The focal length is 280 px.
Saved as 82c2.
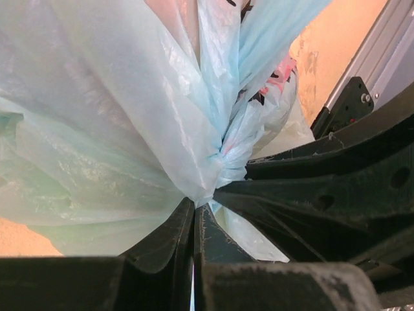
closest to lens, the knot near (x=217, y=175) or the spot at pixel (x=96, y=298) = The spot at pixel (x=96, y=298).
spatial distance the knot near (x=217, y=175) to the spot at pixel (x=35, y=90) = 122 mm.
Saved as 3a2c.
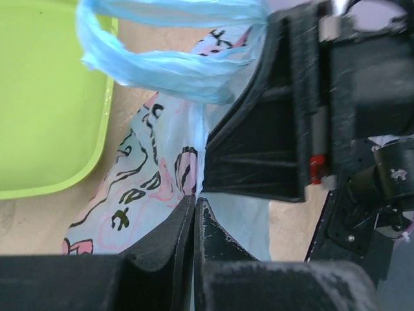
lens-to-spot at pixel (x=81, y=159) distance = 380 mm.
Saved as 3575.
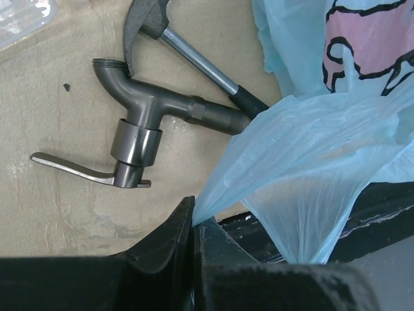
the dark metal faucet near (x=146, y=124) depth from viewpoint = 176 mm.
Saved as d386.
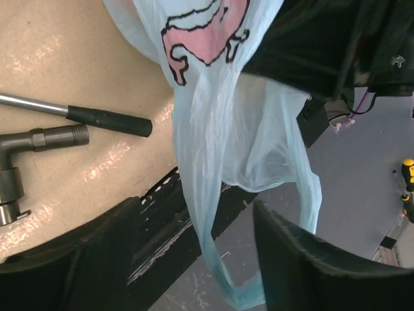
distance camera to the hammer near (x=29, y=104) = 222 mm.
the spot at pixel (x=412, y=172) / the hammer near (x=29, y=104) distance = 745 mm.
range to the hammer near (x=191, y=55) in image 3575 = 178 mm.
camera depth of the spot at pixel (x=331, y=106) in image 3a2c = 131 mm.
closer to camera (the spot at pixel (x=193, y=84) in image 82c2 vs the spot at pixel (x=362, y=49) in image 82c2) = The spot at pixel (x=193, y=84) in image 82c2.
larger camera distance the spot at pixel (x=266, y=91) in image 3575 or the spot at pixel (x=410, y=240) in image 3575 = The spot at pixel (x=410, y=240) in image 3575.
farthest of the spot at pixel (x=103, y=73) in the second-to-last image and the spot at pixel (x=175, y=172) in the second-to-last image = The spot at pixel (x=175, y=172) in the second-to-last image.
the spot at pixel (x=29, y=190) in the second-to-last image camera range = 190 mm.
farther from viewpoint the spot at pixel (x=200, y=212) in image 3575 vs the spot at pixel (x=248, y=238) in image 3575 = The spot at pixel (x=248, y=238) in image 3575.
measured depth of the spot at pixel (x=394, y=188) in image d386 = 649 mm.
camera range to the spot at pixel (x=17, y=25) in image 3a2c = 429 mm.
